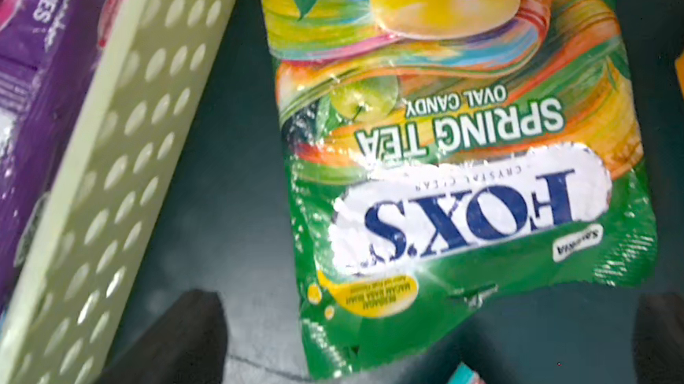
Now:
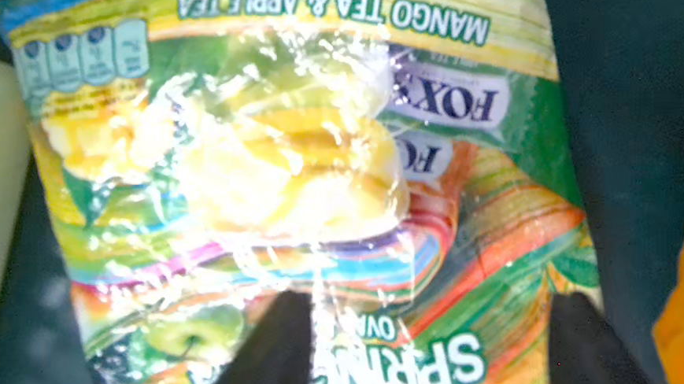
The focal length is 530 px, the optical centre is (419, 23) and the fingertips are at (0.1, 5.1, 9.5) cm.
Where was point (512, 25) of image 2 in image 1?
out of view
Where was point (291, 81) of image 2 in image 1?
out of view
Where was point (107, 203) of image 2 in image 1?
[316, 2]
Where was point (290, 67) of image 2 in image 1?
out of view
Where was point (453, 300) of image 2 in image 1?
[544, 77]
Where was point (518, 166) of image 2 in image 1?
out of view
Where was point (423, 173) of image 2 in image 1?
out of view
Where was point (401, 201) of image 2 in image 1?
[514, 2]
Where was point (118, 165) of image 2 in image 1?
out of view
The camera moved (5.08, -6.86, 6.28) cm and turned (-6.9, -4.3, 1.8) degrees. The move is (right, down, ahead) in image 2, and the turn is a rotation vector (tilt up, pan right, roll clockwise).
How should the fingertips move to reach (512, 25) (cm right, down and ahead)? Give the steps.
Match in image 1: out of view, so can't triangulate
Depth by eye ≈ 11.5 cm
Right of the camera = (x − centre x) × depth ÷ focal length = (512 − 419) × 11.5 ÷ 530 = 2.0 cm
Down from the camera = (y − centre y) × depth ÷ focal length = (25 − 23) × 11.5 ÷ 530 = 0.0 cm
From the fingertips = (right, down, depth) − fingertips = (2.0, 0.0, 11.5) − (0.1, 5.1, 9.5) = (1.9, -5.1, 2.0) cm
Is that point where the fingertips would close? no
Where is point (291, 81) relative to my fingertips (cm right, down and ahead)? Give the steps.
Match in image 1: out of view, so can't triangulate
Depth by eye ≈ 11.4 cm
Right of the camera = (x − centre x) × depth ÷ focal length = (291 − 419) × 11.4 ÷ 530 = -2.8 cm
Down from the camera = (y − centre y) × depth ÷ focal length = (81 − 23) × 11.4 ÷ 530 = 1.2 cm
From the fingertips = (right, down, depth) − fingertips = (-2.8, 1.2, 11.4) − (0.1, 5.1, 9.5) = (-2.9, -3.9, 1.9) cm
Is that point where the fingertips would close? no
